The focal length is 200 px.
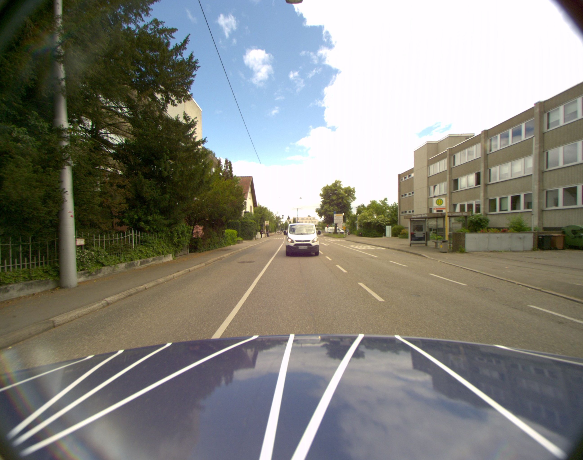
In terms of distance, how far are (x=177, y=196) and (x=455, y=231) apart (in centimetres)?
1574

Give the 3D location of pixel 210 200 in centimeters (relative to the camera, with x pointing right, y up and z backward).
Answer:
(-490, 189, -1217)

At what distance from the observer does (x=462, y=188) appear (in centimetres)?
2539

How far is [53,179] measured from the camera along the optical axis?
497cm

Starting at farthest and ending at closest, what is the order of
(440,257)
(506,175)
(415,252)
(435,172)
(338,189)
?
(338,189)
(435,172)
(506,175)
(415,252)
(440,257)

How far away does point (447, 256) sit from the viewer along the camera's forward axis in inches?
427

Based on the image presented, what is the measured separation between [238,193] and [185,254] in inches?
218

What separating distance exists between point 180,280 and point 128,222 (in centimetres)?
356

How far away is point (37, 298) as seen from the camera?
16.0 ft

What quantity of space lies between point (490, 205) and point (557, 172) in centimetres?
636

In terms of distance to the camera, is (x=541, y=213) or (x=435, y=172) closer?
(x=541, y=213)

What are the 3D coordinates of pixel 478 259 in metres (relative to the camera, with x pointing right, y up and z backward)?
(8.68, -1.27, -9.56)

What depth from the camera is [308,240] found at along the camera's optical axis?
1210cm

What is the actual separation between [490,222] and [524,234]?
12.7 metres

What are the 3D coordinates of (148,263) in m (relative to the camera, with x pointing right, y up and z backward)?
(-6.05, -1.32, -8.57)

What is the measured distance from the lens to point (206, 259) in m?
11.4

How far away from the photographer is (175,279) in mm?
7254

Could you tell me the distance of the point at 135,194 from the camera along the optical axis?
25.2 feet

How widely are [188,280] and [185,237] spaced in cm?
456

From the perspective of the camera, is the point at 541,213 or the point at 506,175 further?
the point at 506,175

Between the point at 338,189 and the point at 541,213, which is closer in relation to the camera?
the point at 541,213

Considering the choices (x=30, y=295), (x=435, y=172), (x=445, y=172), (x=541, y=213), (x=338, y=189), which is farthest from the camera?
(x=338, y=189)

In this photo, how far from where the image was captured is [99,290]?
567cm
